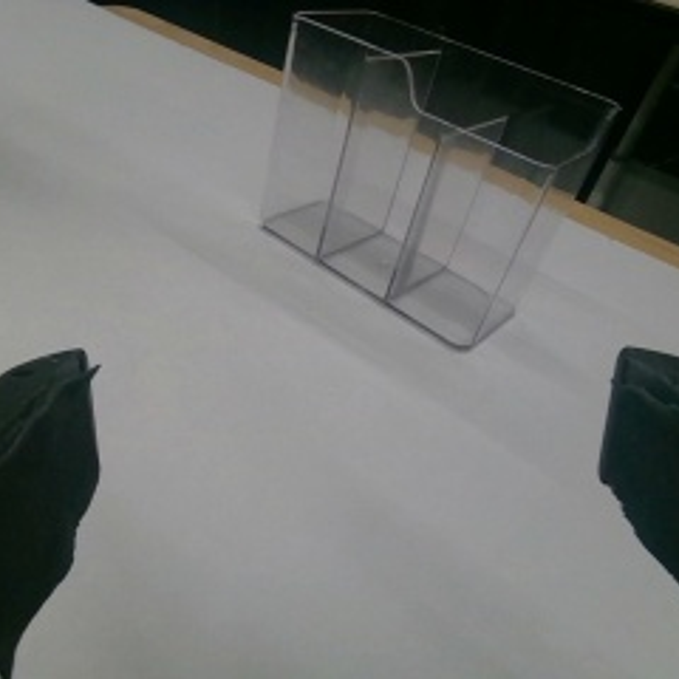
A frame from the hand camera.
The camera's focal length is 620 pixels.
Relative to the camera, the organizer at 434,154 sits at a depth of 23.2 cm.
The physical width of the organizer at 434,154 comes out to 13.2 cm.
